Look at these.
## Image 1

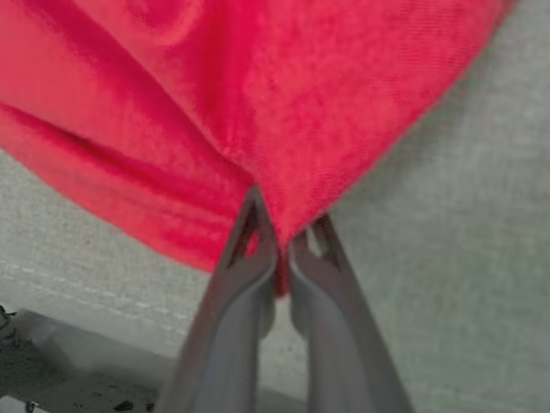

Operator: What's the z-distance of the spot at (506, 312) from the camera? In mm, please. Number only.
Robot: 119
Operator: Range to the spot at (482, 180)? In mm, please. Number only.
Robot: 118
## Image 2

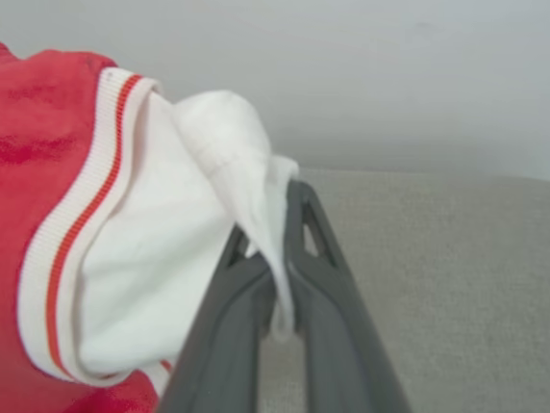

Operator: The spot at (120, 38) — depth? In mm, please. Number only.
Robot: 505
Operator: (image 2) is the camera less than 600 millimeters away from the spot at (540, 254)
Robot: Yes.
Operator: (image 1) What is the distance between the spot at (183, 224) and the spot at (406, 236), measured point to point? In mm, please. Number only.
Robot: 60
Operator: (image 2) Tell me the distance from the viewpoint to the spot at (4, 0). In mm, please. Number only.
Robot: 475
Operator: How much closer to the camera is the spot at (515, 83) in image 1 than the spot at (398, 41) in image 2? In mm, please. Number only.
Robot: 381
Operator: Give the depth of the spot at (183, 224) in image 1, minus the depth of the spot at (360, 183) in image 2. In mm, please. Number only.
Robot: -311
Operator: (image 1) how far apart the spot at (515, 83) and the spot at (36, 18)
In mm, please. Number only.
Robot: 134
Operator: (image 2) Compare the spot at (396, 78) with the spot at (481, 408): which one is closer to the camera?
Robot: spot at (481, 408)
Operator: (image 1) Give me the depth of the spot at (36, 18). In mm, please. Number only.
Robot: 133
